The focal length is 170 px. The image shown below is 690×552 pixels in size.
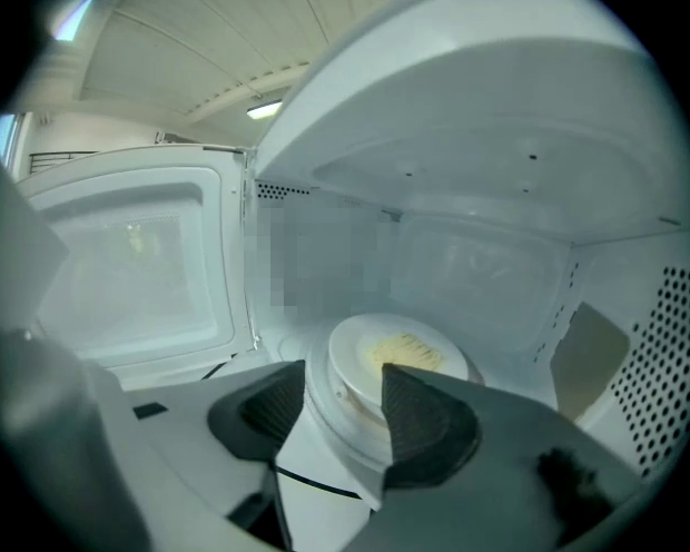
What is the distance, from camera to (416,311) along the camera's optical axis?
12.34 inches

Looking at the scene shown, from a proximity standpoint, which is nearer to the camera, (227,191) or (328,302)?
(227,191)

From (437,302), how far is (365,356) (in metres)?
0.193

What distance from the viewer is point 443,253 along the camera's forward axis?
0.871ft

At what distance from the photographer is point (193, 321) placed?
0.491 ft

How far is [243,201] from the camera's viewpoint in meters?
0.146

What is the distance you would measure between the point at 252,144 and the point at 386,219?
232mm

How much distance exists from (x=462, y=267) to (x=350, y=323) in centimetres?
20.4

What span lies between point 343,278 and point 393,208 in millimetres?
150

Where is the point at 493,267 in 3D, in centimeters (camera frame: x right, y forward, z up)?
(22.7, 20.7, 1.3)

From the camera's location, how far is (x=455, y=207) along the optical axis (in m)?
0.208

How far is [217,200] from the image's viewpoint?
130 mm

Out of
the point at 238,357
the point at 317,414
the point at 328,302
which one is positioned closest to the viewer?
the point at 317,414

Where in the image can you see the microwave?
[488, 161]

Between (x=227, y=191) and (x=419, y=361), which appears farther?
(x=419, y=361)

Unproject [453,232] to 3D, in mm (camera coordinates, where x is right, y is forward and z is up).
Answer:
(179, 245, 73)

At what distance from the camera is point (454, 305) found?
0.850 feet

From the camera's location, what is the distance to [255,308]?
0.184 metres
